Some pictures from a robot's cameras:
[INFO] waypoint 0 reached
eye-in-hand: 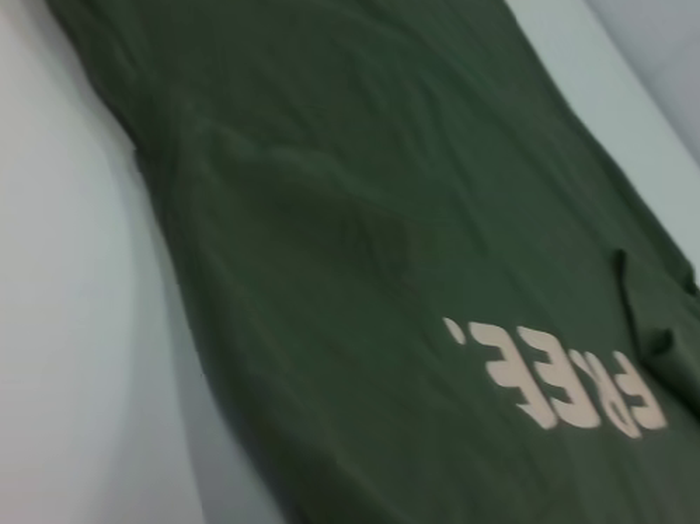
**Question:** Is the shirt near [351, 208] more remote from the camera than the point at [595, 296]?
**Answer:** no

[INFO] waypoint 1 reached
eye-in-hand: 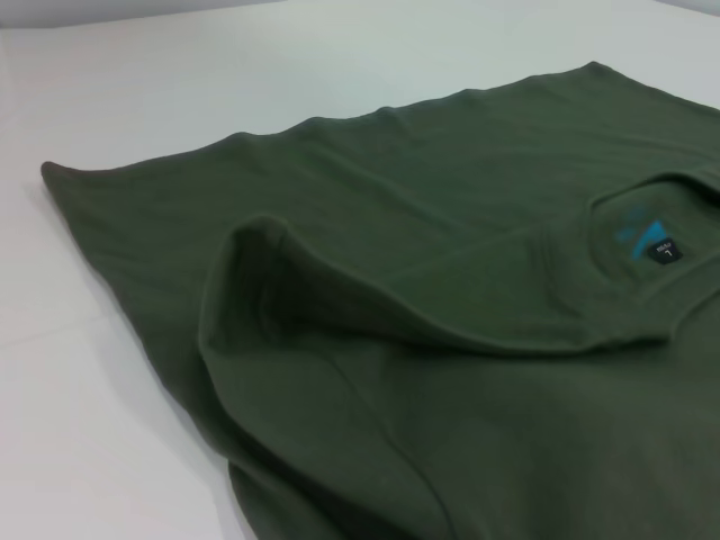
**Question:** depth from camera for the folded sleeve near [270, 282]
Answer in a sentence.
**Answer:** Measured from the camera, the folded sleeve near [270, 282] is 31.3 cm away.

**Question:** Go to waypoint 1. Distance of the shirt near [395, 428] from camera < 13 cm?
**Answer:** no

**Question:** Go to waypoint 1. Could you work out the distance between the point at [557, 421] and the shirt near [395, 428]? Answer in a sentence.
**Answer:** The point at [557, 421] and the shirt near [395, 428] sit about 6.3 cm from each other.

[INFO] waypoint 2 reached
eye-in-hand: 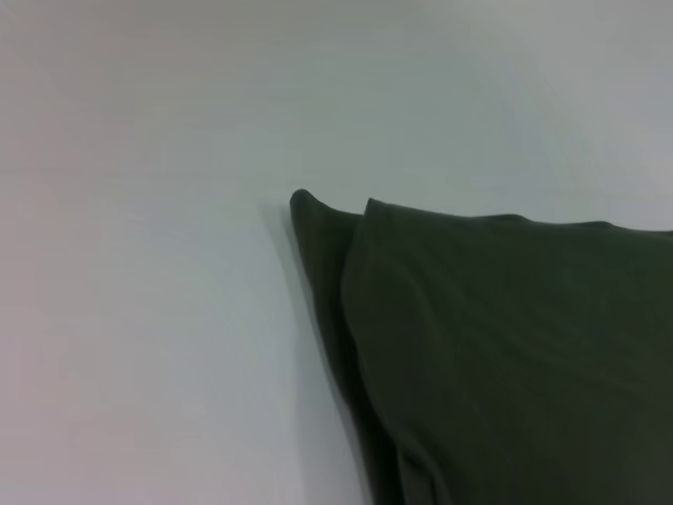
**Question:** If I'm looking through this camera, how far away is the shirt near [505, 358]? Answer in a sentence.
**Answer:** The camera sees the shirt near [505, 358] at a depth of 28.5 cm.

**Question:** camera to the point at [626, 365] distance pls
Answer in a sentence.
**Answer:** By my estimate, the point at [626, 365] is 30.4 cm from the camera.

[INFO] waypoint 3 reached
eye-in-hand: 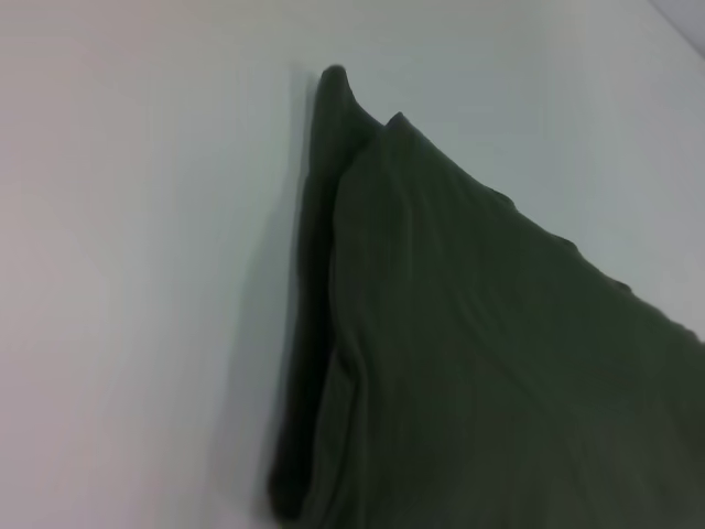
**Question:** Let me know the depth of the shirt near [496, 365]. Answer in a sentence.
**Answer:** From the lens, the shirt near [496, 365] is about 32.5 cm away.

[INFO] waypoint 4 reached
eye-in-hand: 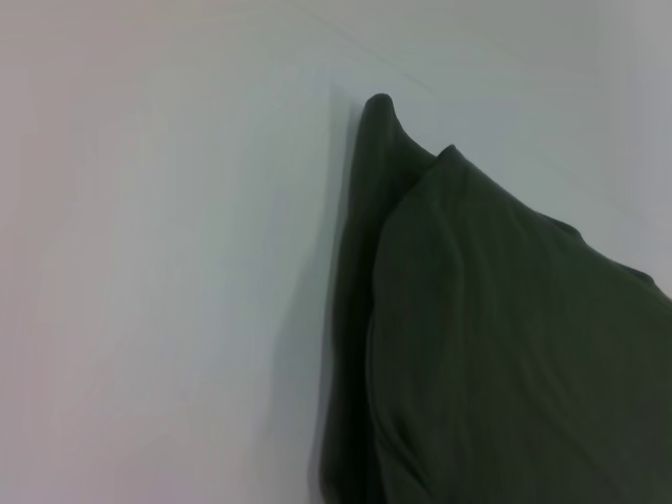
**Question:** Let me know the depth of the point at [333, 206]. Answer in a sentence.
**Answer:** In camera coordinates, the point at [333, 206] has a depth of 26.6 cm.

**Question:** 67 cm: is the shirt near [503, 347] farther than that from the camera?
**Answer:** no

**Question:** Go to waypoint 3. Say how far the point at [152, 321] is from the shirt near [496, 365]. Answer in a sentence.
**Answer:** The distance of the point at [152, 321] from the shirt near [496, 365] is about 17.3 cm.

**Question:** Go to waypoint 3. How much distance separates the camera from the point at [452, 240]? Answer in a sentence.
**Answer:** Along the camera's viewing axis, the point at [452, 240] is 34.9 cm out.

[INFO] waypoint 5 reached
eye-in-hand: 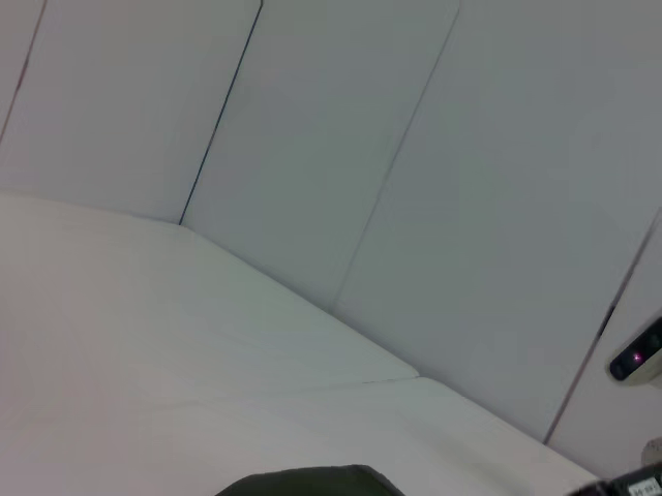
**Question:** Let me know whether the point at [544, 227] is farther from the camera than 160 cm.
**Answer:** no

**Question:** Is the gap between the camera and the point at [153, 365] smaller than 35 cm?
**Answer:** no

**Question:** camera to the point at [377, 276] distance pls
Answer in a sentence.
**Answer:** The point at [377, 276] has a depth from the camera of 100.7 cm.

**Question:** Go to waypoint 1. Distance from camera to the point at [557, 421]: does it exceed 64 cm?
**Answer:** no

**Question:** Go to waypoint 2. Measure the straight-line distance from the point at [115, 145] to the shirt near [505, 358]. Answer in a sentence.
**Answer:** The straight-line distance between the point at [115, 145] and the shirt near [505, 358] is 22.7 cm.

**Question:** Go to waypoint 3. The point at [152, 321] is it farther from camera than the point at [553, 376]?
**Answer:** no

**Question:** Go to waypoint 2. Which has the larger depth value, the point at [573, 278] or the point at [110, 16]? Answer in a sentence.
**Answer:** Between the point at [573, 278] and the point at [110, 16], the greater distance from the camera belongs to the point at [110, 16].

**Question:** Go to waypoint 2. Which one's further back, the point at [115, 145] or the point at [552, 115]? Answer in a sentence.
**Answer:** Of the point at [115, 145] and the point at [552, 115], the one sitting further away is the point at [552, 115].

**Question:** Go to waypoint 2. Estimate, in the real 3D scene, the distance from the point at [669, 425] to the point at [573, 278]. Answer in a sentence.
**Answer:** The segment joining the point at [669, 425] and the point at [573, 278] has a length of 9.2 cm.

